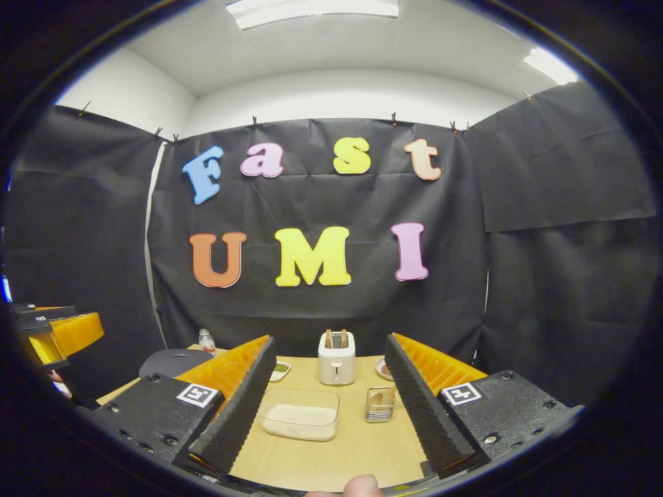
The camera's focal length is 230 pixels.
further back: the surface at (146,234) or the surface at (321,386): the surface at (146,234)
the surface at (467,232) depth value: 1.06 m
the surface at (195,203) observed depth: 1.00 m
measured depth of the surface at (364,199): 1.11 m
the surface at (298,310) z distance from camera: 1.00 m
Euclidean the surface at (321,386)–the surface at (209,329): 0.69 m
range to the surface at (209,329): 0.96 m
